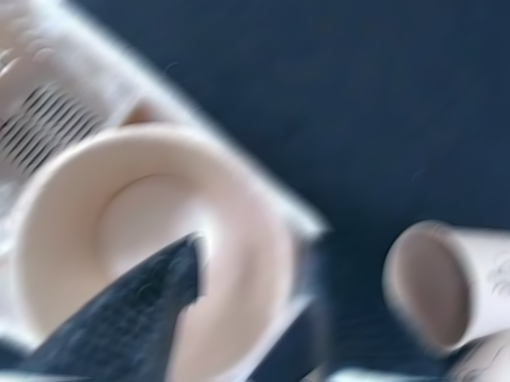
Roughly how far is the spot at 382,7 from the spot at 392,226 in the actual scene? 148 mm.
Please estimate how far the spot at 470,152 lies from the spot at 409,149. 47 mm.
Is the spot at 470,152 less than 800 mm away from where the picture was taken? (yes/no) Yes.
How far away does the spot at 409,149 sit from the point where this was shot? 314 mm.
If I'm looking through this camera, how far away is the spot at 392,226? 316 mm.
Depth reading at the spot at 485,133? 327 mm.
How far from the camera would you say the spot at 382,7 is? 301 mm.
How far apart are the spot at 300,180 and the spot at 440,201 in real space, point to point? 104 mm.
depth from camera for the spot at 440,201 323 mm.
